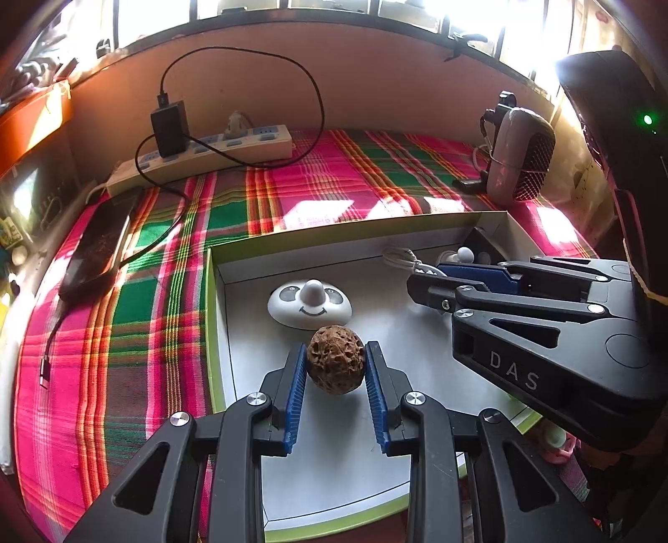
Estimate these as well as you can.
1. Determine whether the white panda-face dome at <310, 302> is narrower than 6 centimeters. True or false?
True
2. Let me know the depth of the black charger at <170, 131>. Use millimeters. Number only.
224
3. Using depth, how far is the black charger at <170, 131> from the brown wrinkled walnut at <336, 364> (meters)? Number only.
0.320
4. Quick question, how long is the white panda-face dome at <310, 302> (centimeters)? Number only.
4.5
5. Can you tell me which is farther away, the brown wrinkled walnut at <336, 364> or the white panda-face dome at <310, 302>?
white panda-face dome
